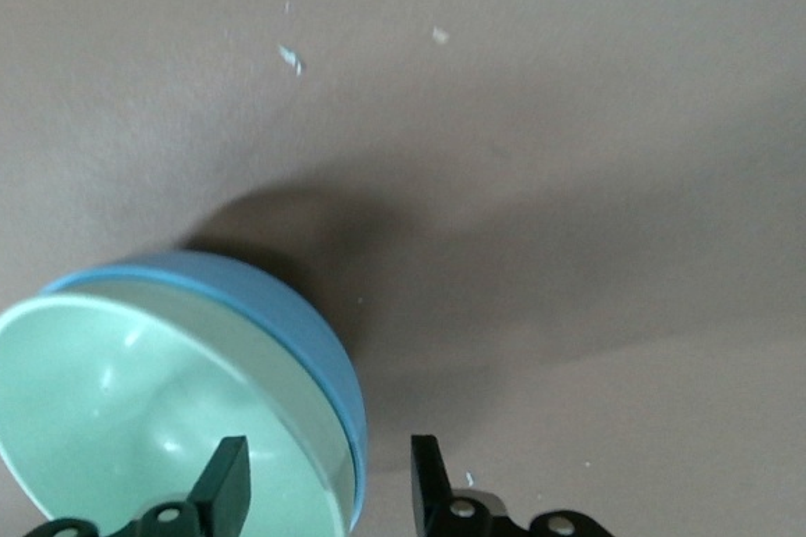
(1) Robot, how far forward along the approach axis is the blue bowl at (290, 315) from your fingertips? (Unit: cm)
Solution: 0.9 centimetres.
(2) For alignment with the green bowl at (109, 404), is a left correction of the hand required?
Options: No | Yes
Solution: Yes
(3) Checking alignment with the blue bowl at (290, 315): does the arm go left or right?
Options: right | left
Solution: left
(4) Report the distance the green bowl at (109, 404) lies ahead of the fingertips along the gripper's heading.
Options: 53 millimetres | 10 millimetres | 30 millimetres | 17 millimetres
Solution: 53 millimetres
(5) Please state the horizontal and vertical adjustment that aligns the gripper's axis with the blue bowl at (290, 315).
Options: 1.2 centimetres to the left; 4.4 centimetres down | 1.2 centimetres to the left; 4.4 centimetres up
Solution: 1.2 centimetres to the left; 4.4 centimetres up
